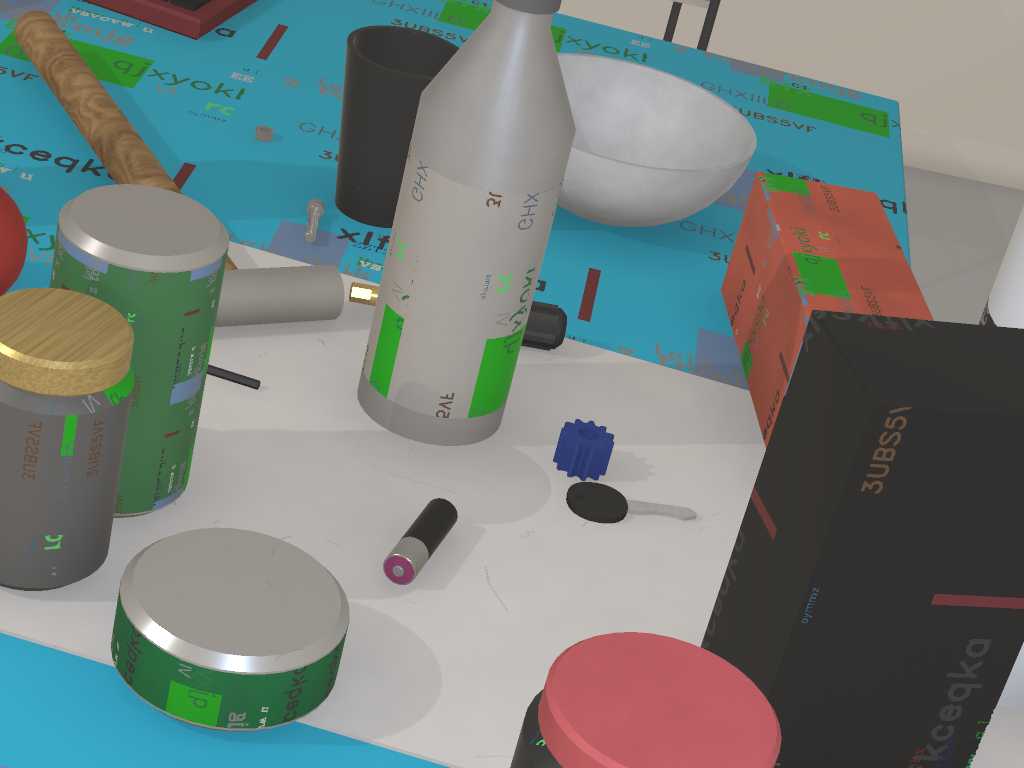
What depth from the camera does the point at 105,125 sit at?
1.122m

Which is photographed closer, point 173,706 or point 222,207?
point 173,706

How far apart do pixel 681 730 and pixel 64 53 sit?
26.07 inches

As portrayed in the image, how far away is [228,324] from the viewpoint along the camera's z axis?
1011 mm

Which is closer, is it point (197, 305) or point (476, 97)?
point (197, 305)

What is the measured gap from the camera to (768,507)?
0.788 meters

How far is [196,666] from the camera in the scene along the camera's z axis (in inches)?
29.68

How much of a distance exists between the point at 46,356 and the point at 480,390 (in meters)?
0.248

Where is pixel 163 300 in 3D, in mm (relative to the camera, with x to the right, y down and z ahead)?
(-133, -32, 816)

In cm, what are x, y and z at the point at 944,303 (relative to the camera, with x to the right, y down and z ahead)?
(64.5, -12.0, 319.4)

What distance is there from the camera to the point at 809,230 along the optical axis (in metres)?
1.080

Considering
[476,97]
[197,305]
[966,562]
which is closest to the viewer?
[966,562]

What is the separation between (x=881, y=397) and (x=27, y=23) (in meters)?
0.671

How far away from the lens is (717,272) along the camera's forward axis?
1.191 meters

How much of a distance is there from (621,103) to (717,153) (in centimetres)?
7.1

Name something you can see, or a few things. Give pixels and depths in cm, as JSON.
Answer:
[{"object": "gear", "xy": [583, 450], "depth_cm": 96.6}, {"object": "key", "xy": [615, 504], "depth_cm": 95.4}]

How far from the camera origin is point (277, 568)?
804mm

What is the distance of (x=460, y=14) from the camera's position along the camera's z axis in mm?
1444
